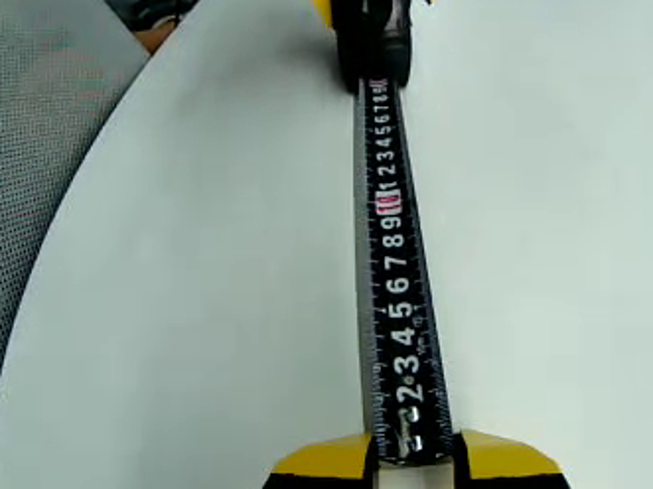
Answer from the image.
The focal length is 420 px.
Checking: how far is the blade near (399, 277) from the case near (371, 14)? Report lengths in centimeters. 15.0 centimeters
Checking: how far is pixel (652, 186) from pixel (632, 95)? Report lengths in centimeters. 8.9 centimeters
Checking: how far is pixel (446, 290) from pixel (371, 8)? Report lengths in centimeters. 15.7 centimeters
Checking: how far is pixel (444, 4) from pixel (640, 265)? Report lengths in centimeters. 28.8 centimeters
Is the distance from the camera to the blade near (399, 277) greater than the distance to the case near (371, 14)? Nope
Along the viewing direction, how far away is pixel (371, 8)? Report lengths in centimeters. 20.4 centimeters
